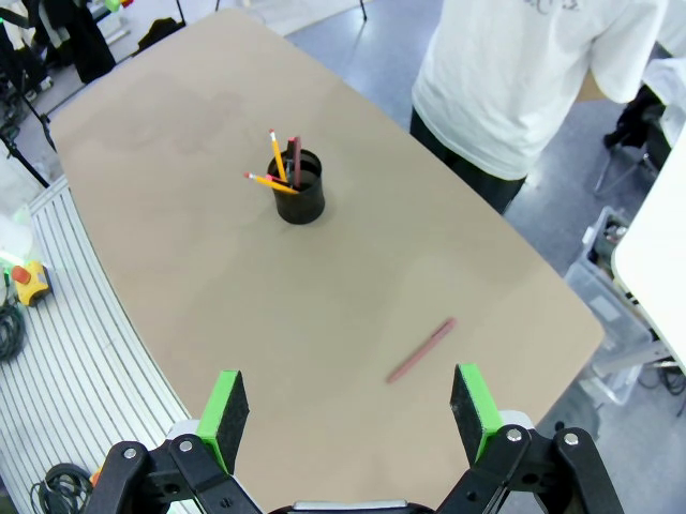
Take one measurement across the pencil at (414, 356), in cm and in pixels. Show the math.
Physical size ≈ 13.9 cm
Edges: (388, 382), (454, 319)
Size in pixels = √((454 - 388)² + (382 - 319)²) = 91 px
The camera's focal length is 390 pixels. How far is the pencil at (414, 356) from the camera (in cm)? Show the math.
Depth = focal length × physical size / size in pixels = 390 × 13.9 / 91 = 59.6 cm
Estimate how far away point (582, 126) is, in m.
1.905
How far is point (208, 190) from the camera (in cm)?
66.9
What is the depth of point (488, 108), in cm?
69.0
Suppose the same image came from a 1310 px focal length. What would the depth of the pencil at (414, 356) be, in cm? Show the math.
Depth = focal length × physical size / size in pixels = 1310 × 13.9 / 91 = 200.1 cm
